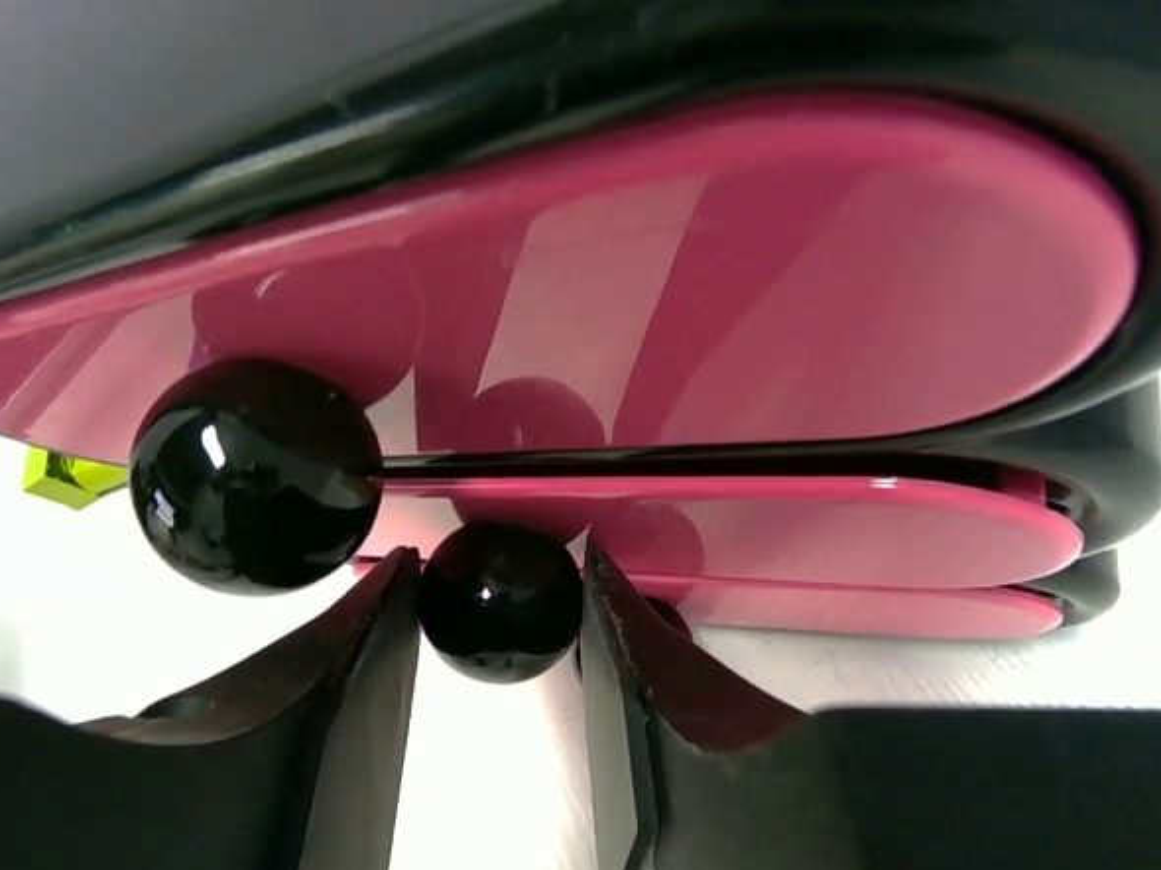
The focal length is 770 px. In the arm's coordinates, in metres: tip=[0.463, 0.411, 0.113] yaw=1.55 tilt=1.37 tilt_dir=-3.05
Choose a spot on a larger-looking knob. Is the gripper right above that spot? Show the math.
Larger-looking knob: pixel (256, 475)
Going straight down, the gripper lands at: (503, 569)
Error right in the image ≈ 0.007 m (as if seen from straight overhead; perspective puts the point's pixel left of the landing spot)
Error up in the image ≈ -0.011 m (as if seen from straight overhead; perspective puts the point's pixel above the landing spot)
Image right, in the arm's axes = (cos(yaw), sin(yaw)) = (cos(1.55), sin(1.55)) = (0.021, 1.000)
Image up, in the arm's axes = (-sin(yaw), cos(yaw)) = (-1.000, 0.021)
Move = error right × image right + error up × image up = 0.007 × (0.021, 1.000) + (-0.011) × (-1.000, 0.021) = (0.011, 0.007) m
New position = tip + move = (0.463, 0.411) + (0.011, 0.007) = (0.474, 0.418) m
Length of the move = √(0.011² + 0.007²) = 0.013 m
Lined up (within 0.02 m)? 0.013 < 0.02, so yes
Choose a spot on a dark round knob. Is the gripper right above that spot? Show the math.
Dark round knob: pixel (500, 601)
Going straight down, the gripper lands at: (503, 569)
Error right in the image ≈ 0.007 m
Error up in the image ≈ -0.011 m
Image right, in the arm's axes = (cos(yaw), sin(yaw)) = (cos(1.55), sin(1.55)) = (0.021, 1.000)
Image up, in the arm's axes = (-sin(yaw), cos(yaw)) = (-1.000, 0.021)
Move = error right × image right + error up × image up = 0.007 × (0.021, 1.000) + (-0.011) × (-1.000, 0.021) = (0.011, 0.007) m
New position = tip + move = (0.463, 0.411) + (0.011, 0.007) = (0.474, 0.418) m
Length of the move = √(0.011² + 0.007²) = 0.013 m
Lined up (within 0.02 m)? 0.013 < 0.02, so yes
